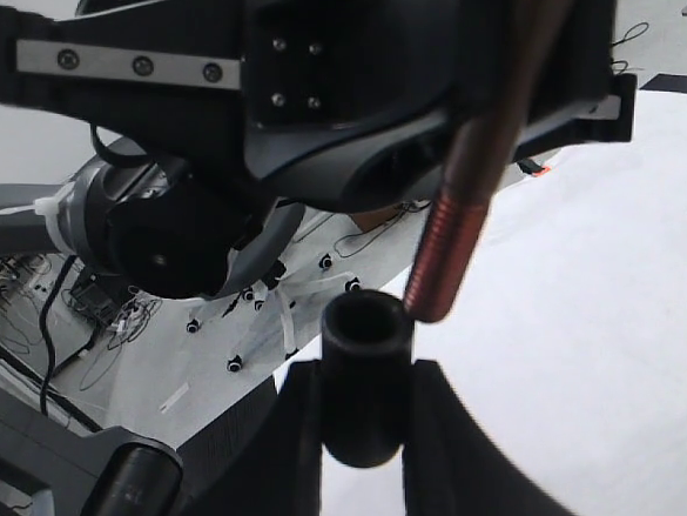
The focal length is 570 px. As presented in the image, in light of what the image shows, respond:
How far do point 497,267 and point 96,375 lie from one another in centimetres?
356.8

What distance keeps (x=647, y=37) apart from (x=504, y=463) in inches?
115.51

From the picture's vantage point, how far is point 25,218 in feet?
0.880

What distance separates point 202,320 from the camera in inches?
130.27

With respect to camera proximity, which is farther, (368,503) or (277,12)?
(368,503)

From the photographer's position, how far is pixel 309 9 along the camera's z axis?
0.355ft

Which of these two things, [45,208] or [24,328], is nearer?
[45,208]

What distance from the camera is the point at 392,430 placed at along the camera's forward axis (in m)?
0.112

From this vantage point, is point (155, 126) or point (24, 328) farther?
point (24, 328)

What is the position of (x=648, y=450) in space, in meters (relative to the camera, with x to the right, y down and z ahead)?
(0.206, 0.129, 0.396)

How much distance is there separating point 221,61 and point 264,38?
0.034 m

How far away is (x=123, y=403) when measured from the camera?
10.222 ft

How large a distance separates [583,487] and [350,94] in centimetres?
38.6

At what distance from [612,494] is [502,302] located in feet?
0.775

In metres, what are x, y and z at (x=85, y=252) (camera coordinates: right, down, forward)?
(-0.109, -0.003, 0.251)

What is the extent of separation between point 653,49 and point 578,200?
2170mm

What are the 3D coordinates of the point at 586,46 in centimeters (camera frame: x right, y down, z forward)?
(3.9, -3.4, 9.1)

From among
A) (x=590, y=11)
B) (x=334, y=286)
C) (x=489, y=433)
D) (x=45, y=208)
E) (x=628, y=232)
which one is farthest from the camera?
(x=334, y=286)

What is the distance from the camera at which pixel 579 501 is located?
15.78 inches

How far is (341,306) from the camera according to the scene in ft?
0.367

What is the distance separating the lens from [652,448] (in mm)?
395

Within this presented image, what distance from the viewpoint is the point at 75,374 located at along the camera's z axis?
12.987 ft

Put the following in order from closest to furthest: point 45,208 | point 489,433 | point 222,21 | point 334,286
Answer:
point 222,21 → point 45,208 → point 489,433 → point 334,286
